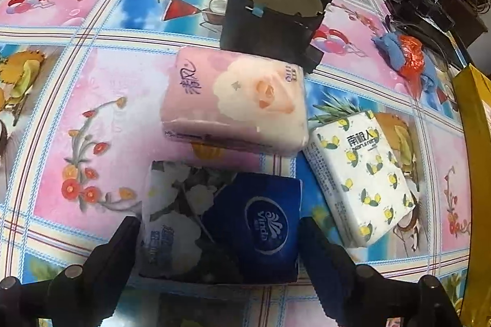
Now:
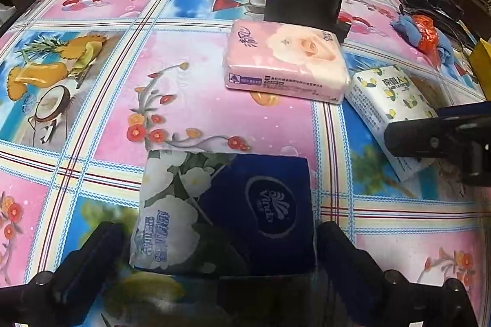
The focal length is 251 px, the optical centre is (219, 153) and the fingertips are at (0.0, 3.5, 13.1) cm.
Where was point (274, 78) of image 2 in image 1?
[216, 137]
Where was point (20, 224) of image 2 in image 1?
out of view
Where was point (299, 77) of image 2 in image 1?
[245, 137]
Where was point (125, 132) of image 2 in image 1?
[60, 187]
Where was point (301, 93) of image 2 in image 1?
[249, 148]
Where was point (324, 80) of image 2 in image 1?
[276, 140]
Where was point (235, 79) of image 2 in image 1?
[171, 134]
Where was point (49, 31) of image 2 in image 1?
out of view
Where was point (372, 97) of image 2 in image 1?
[330, 161]
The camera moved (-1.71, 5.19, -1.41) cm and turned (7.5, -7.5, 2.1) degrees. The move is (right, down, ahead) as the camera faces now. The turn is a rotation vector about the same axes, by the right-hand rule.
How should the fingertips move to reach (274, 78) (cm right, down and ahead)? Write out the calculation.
In image 1: (216, 137)
Lens distortion: small
With the camera's turn undone = (216, 137) rotated by (-7.5, 7.5, -2.1) degrees = (249, 169)
Parallax in y = 169 − 78 = 91 px
Pixels from centre = 169 − 153 = 16 px
Depth = (focal length × move down − pixels from centre × move ahead) ÷ parallax = (251 × 5.19 − 16 × (-1.41)) ÷ 91 = (1302.69 − (-22.56)) ÷ 91 = 1325.25 ÷ 91 = 14.6 cm
Right of the camera ≈ 3.4 cm
Down from the camera ≈ -4.5 cm
From the fingertips = (right, down, depth) − fingertips = (3.4, -4.5, 14.6) − (0.0, 3.5, 13.1) = (3.4, -8.0, 1.5) cm
If I closed now, would that point be between the fingertips? no
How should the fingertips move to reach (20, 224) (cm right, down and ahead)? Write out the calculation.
In image 1: out of view, so can't triangulate
Estimated depth ≈ 11.2 cm
Right of the camera ≈ -12.0 cm
Down from the camera ≈ 4.4 cm
From the fingertips = (right, down, depth) − fingertips = (-12.0, 4.4, 11.2) − (0.0, 3.5, 13.1) = (-12.0, 0.9, -1.9) cm
If I closed now, would that point be between the fingertips? no
